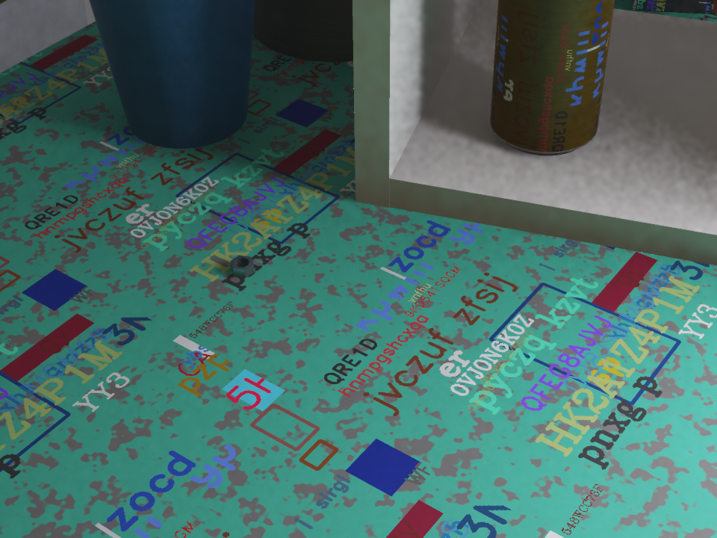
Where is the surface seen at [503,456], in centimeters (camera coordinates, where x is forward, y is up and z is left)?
(46.6, -7.2, -5.6)

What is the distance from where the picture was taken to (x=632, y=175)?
57.9 centimetres

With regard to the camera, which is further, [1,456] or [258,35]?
[258,35]

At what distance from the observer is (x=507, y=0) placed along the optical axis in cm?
55.2

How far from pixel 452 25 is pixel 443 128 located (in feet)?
0.24

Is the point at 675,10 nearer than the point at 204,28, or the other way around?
the point at 204,28

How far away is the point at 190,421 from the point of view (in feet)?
1.58

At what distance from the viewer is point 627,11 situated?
27.79 inches

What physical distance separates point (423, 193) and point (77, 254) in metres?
0.16

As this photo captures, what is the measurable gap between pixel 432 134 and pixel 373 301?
0.11 m

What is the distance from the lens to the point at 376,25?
53.0 cm

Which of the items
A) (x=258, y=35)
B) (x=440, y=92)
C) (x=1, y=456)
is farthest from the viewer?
(x=258, y=35)

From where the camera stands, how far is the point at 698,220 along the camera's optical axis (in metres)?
0.55

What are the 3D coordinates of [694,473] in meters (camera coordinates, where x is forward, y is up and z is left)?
(0.459, -0.077, -0.126)

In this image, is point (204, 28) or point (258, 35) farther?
point (258, 35)

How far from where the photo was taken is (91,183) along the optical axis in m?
0.61

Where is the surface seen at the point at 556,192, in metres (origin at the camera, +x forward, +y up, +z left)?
(0.569, 0.036, -0.093)

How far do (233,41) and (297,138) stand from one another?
0.07m

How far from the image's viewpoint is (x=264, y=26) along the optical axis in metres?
0.70

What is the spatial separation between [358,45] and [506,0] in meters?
0.07

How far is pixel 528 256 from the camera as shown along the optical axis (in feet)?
1.84

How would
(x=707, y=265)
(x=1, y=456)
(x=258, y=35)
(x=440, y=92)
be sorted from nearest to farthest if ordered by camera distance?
(x=1, y=456)
(x=707, y=265)
(x=440, y=92)
(x=258, y=35)

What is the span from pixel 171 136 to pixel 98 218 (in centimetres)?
6.6
